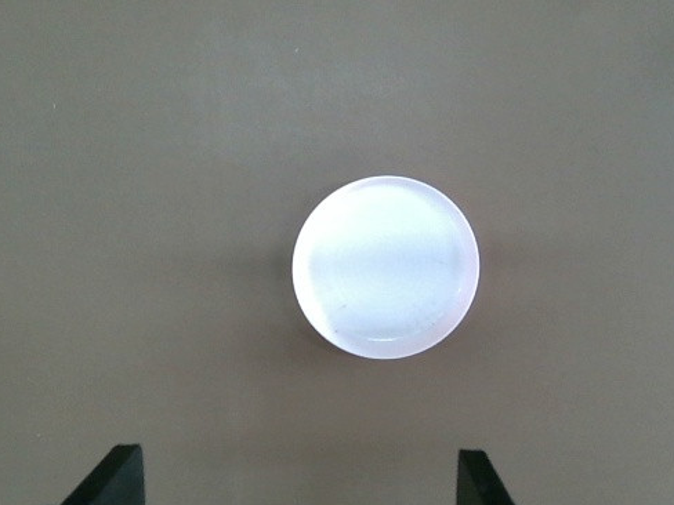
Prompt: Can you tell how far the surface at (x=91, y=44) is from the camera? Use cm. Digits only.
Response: 51

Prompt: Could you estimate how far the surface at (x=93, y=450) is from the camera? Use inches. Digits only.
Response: 23

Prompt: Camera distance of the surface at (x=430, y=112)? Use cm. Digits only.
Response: 52

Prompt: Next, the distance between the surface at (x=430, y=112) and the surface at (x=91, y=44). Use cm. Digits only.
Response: 33

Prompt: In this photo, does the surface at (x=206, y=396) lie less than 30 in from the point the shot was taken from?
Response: yes

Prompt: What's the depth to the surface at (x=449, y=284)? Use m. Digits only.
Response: 0.54

